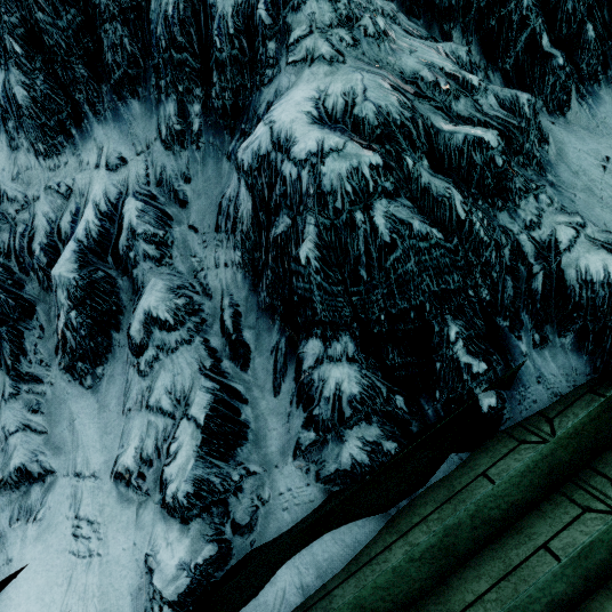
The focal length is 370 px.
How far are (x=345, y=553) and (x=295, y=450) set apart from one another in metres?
0.33

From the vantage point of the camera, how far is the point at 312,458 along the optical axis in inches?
45.0

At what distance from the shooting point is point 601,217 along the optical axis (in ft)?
4.20

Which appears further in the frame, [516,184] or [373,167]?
[516,184]

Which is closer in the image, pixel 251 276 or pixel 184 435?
pixel 184 435

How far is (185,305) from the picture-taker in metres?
1.29

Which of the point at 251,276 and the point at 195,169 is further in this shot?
the point at 195,169

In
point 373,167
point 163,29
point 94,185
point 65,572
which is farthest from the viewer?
point 94,185

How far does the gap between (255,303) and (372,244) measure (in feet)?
1.61

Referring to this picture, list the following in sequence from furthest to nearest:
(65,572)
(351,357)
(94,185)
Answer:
1. (94,185)
2. (65,572)
3. (351,357)

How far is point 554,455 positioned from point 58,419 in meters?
1.65

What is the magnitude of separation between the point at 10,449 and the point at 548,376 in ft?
6.16

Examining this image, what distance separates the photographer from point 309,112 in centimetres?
102

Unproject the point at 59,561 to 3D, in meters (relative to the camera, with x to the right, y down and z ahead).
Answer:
(-0.81, 0.84, 1.21)

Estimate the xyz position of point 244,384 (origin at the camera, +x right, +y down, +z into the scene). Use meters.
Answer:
(-0.20, 0.27, 1.24)

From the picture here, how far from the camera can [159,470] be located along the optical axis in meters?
1.20

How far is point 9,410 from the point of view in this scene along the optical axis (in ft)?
4.53

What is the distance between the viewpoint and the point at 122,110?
149cm

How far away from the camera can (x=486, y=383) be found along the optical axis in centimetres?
114

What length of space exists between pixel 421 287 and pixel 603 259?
586 mm

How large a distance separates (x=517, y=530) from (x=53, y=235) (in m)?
1.89

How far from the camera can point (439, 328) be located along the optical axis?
43.3 inches

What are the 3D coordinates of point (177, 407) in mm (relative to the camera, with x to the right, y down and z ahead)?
(-419, 333, 1206)
